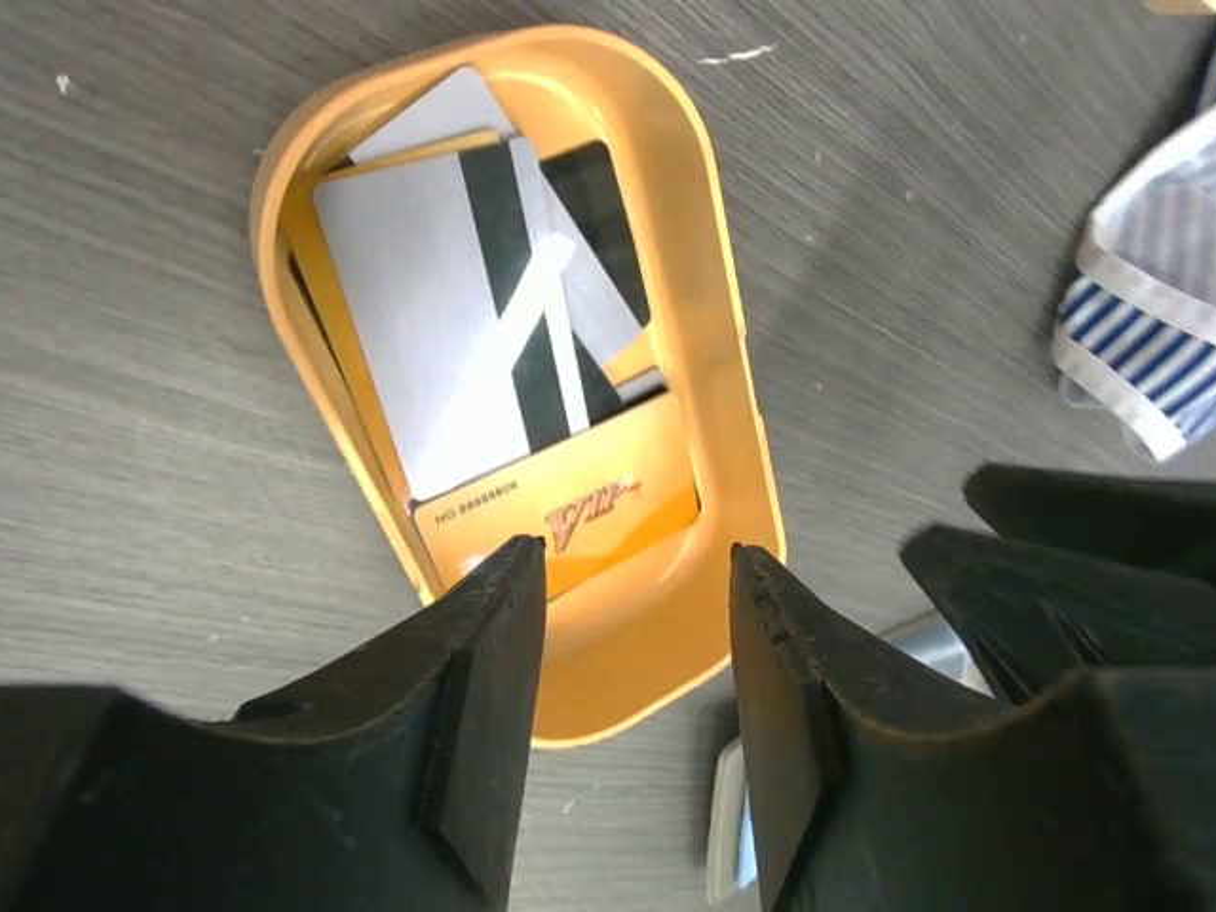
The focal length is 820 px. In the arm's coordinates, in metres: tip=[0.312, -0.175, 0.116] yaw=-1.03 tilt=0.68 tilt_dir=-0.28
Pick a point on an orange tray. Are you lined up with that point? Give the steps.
Orange tray: pixel (639, 645)
Going straight down, the gripper lands at: (466, 408)
Gap right in the picture ~ 0.046 m
Gap up in the picture ~ -0.087 m
Picture right, in the arm's axes = (cos(yaw), sin(yaw)) = (cos(-1.03), sin(-1.03)) = (0.515, -0.857)
Picture up, in the arm's axes = (-sin(yaw), cos(yaw)) = (0.857, 0.515)
Move = gap right * picture right + gap up * picture up = 0.046 * (0.515, -0.857) + (-0.087) * (0.857, 0.515) = (-0.051, -0.084) m
Goal = tip + move = (0.312, -0.175) + (-0.051, -0.084) = (0.261, -0.259) m
Length of the move = sqrt((-0.051)**2 + (-0.084)**2) = 0.098 m
Lined up (within 0.02 m)? 0.098 >= 0.02, so no
